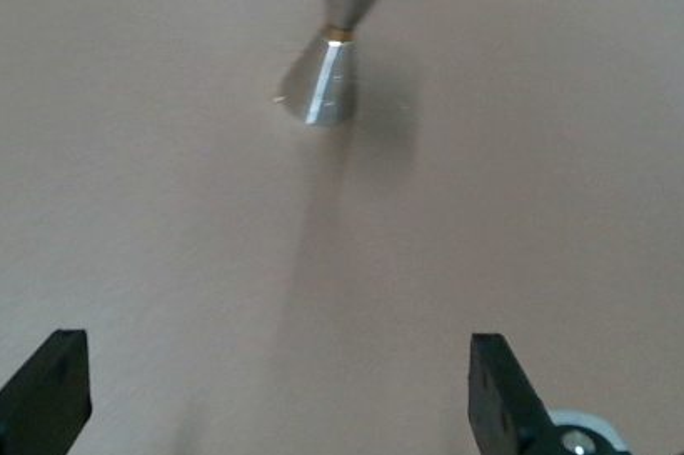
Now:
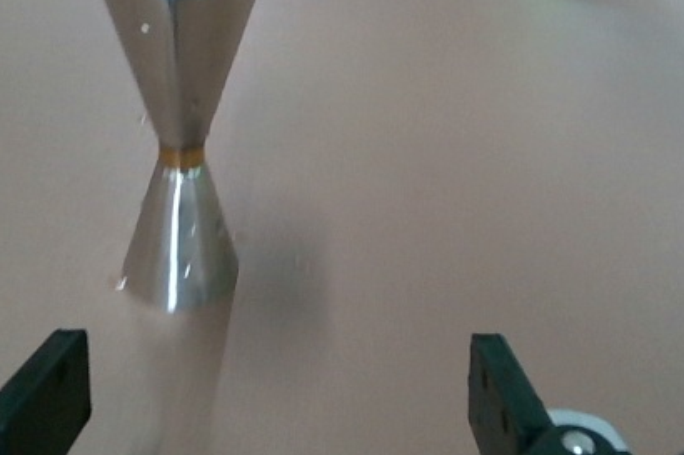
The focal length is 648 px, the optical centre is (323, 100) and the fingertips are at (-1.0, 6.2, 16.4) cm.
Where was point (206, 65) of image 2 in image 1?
out of view
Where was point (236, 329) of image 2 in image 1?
[354, 148]
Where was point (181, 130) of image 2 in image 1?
[346, 19]
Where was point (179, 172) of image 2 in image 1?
[337, 42]
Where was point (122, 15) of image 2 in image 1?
out of view
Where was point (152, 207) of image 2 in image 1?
[311, 57]
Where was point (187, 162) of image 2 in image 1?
[344, 37]
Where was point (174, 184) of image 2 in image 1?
[332, 48]
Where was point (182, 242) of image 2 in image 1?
[328, 84]
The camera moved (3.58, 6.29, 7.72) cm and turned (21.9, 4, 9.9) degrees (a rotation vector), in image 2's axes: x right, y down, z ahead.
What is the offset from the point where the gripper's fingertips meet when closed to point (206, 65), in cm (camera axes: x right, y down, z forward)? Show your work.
In image 1: out of view, so can't triangulate
Depth ≈ 17.7 cm
Right of the camera = (x - centre x) * depth / focal length = (206 - 323) * 17.7 / 648 = -3.2 cm
Down from the camera = (y - centre y) * depth / focal length = (65 - 100) * 17.7 / 648 = -1.0 cm
From the fingertips = (right, down, depth) - fingertips = (-3.2, -1.0, 17.7) - (-1.0, 6.2, 16.4) = (-2.2, -7.2, 1.3) cm
Between the fingers? no
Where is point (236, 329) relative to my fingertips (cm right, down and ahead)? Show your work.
In image 1: (354, 148)
Lens distortion: small
With the camera's turn undone = (354, 148) rotated by (-21.9, -4, -9.9) degrees = (341, 413)
Parallax in x = 341 - 236 = 105 px
Pixels from centre = 341 - 323 = 18 px
Depth = (focal length * move right - pixels from centre * move ahead) / parallax = (648 * 3.58 - 18 * 7.72) / 105 = (2319.84 - 138.96) / 105 = 2180.88 / 105 = 20.8 cm
Right of the camera = (x - centre x) * depth / focal length = (236 - 323) * 20.8 / 648 = -2.8 cm
Down from the camera = (y - centre y) * depth / focal length = (329 - 100) * 20.8 / 648 = 7.4 cm
From the fingertips = (right, down, depth) - fingertips = (-2.8, 7.4, 20.8) - (-1.0, 6.2, 16.4) = (-1.8, 1.2, 4.4) cm
Between the fingers? no
